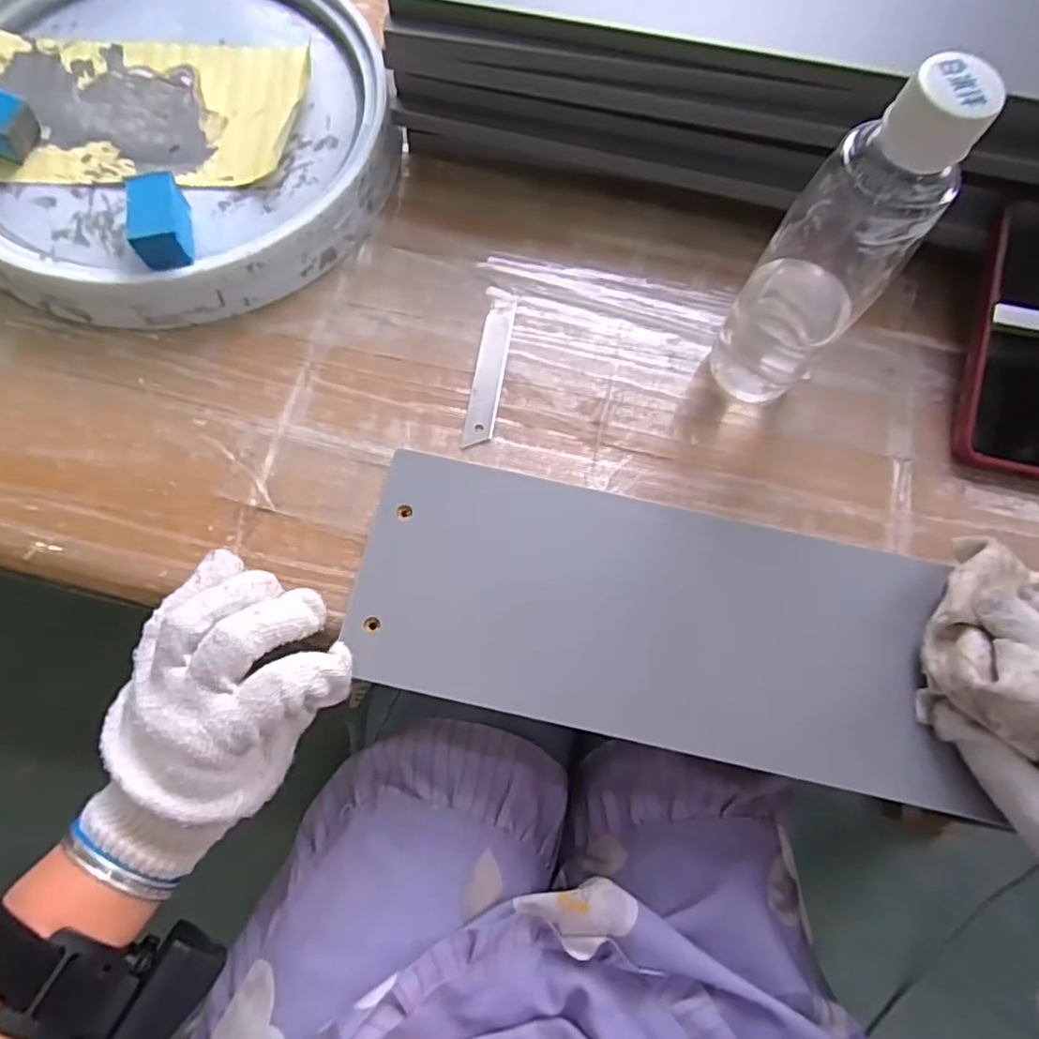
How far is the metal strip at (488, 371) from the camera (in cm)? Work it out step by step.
Endpoints: (503, 294), (475, 446)
Actual size ≈ 9.6 cm
Size in the image = √((503 − 475)² + (446 − 294)²) = 155 px
Focal length ≈ 630 px
Depth = focal length × actual size / size in the image = 630 × 9.6 / 155 = 39.0 cm
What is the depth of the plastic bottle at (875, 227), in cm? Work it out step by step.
Endpoints: (983, 61), (725, 393)
Actual size ≈ 20.9 cm
Size in the image = √((983 − 725)² + (393 − 61)²) = 420 px
Depth = focal length × actual size / size in the image = 630 × 20.9 / 420 = 31.4 cm
